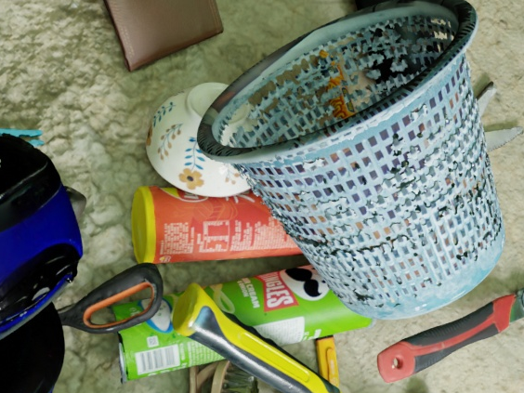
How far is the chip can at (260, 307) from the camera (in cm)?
76.7
